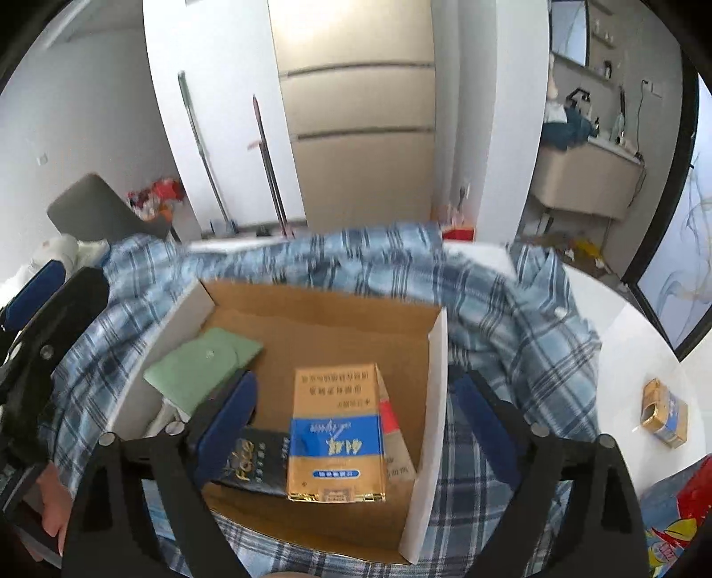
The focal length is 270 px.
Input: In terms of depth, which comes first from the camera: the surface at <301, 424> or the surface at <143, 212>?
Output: Should be the surface at <301, 424>.
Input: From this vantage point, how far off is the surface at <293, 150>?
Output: Roughly 0.882 meters from the viewpoint.
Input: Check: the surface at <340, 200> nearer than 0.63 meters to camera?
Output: No.
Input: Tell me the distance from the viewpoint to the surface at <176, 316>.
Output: It's 0.223 meters away.
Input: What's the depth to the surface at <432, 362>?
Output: Roughly 0.203 meters from the viewpoint.
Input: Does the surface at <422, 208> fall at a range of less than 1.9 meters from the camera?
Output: Yes.
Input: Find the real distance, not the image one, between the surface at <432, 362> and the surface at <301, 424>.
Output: Close to 0.110 meters.
